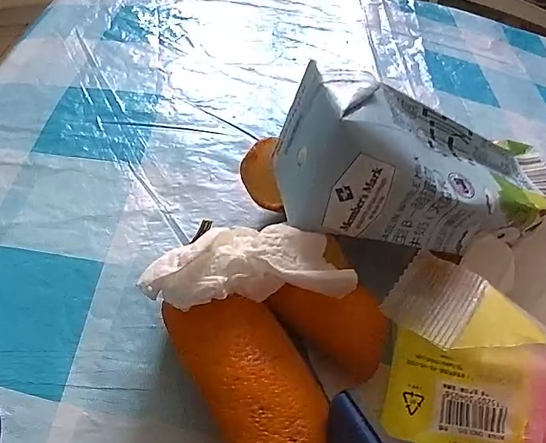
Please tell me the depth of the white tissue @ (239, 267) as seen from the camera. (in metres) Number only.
0.125
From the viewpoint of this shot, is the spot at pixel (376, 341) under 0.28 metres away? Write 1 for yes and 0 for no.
1
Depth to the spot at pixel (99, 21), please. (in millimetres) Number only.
288
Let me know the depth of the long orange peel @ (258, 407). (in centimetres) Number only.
11.2
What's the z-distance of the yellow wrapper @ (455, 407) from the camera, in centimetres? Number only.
12.2
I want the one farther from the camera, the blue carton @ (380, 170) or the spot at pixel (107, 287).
spot at pixel (107, 287)
